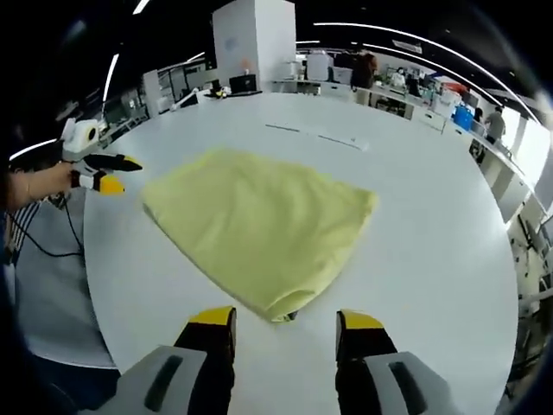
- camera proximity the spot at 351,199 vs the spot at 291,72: spot at 351,199
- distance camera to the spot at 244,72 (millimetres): 2048
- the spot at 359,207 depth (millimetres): 230
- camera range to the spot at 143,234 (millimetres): 220
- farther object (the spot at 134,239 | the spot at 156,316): spot at 134,239
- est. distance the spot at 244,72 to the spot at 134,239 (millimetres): 3030
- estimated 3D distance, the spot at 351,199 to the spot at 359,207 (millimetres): 18
